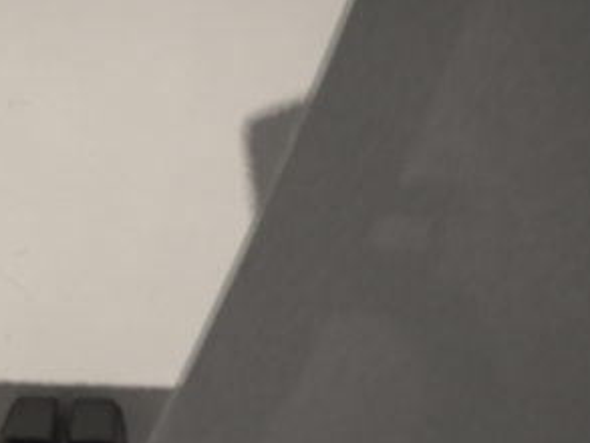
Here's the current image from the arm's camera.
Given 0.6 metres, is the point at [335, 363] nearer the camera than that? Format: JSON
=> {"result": false}
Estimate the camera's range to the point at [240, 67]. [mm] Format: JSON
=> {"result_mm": 103}
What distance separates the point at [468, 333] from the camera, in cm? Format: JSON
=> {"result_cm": 102.7}
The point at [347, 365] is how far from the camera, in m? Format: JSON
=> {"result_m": 0.981}
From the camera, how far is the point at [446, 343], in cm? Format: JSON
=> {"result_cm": 102.0}
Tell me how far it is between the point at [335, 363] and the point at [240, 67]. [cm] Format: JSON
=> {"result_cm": 91.2}
